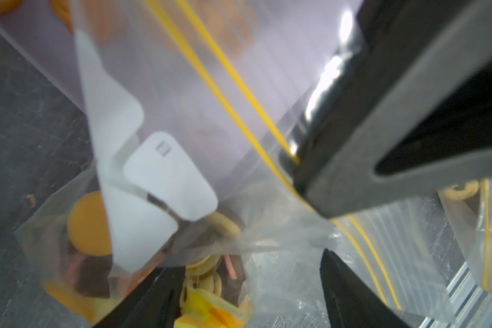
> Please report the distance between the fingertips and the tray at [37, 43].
18.7 cm
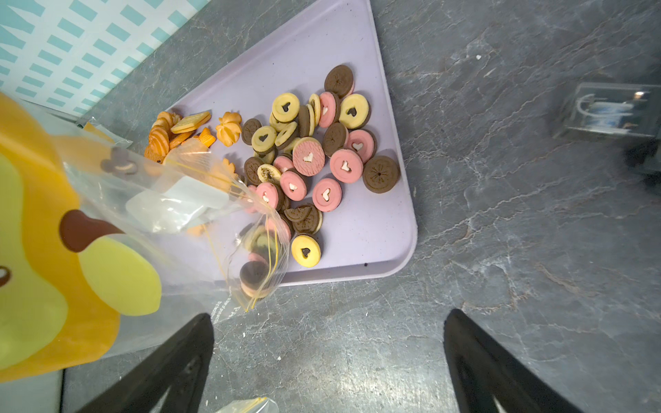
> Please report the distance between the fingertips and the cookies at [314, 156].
15.7 cm
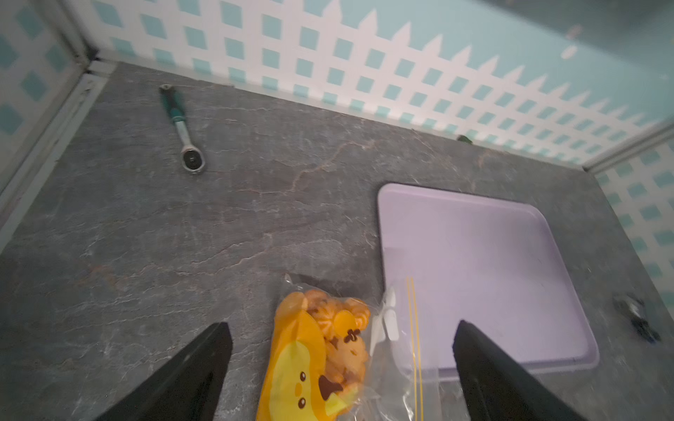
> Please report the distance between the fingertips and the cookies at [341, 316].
19.3 cm
